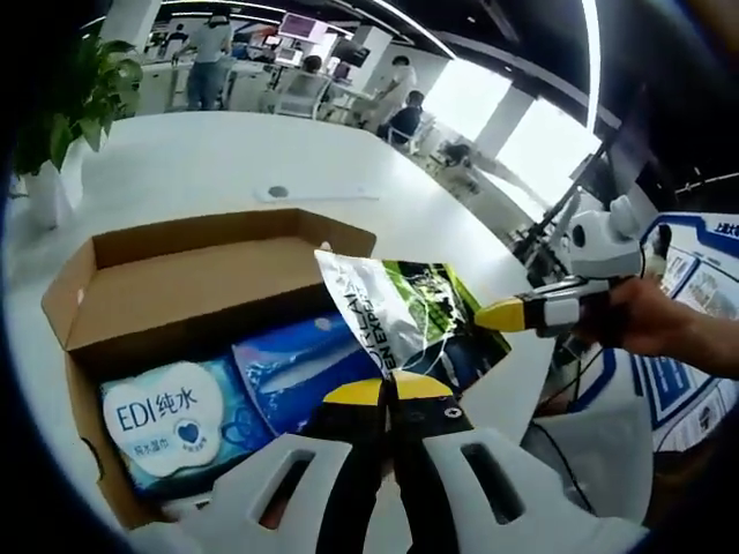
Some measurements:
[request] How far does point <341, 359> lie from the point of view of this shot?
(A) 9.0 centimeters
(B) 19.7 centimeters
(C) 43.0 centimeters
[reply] (B)
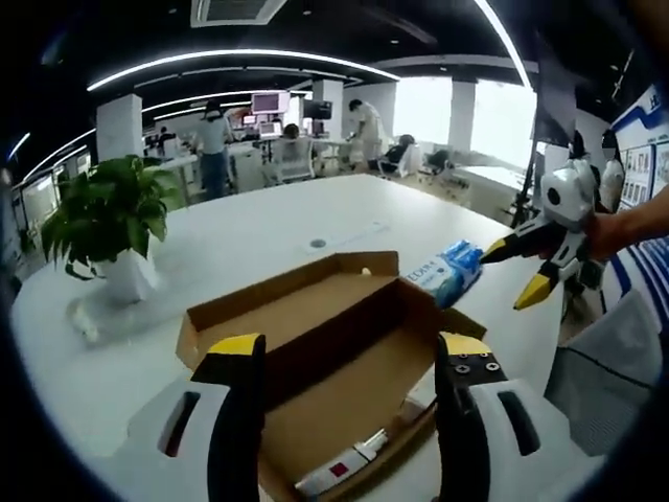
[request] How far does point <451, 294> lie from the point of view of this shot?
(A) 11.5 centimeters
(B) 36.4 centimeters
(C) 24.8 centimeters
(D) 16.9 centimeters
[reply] (B)
